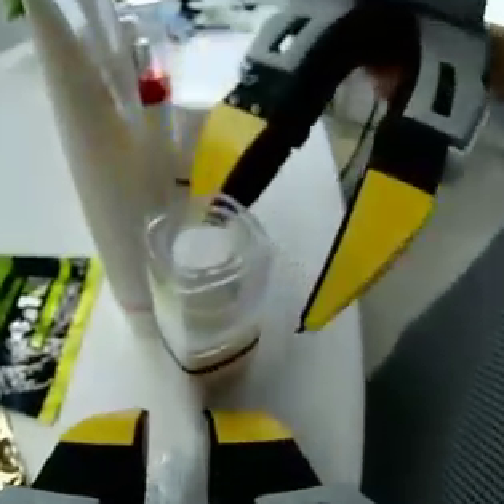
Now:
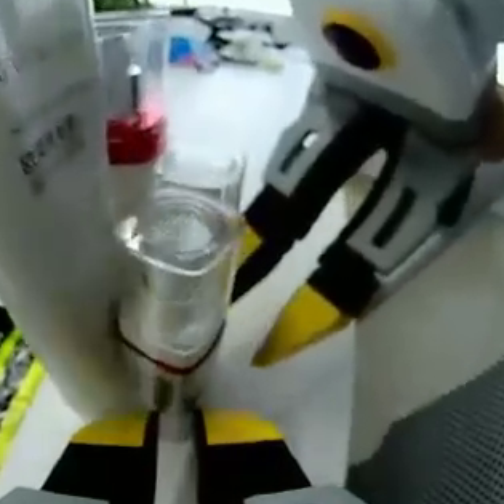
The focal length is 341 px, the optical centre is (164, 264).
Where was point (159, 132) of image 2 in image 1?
[167, 83]
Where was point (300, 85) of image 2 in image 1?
hidden
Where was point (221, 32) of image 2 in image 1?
[191, 3]
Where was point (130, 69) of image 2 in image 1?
[141, 41]
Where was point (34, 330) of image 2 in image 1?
[106, 215]
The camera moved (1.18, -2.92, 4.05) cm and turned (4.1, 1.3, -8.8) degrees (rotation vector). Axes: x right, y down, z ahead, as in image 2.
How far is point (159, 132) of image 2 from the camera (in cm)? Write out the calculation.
Same point in image 1: (167, 83)
Lens distortion: too large to triangulate
Estimated depth ≈ 10.6 cm
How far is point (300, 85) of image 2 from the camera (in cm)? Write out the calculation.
Same point in image 1: hidden, so can't triangulate
Estimated depth ≈ 67.3 cm
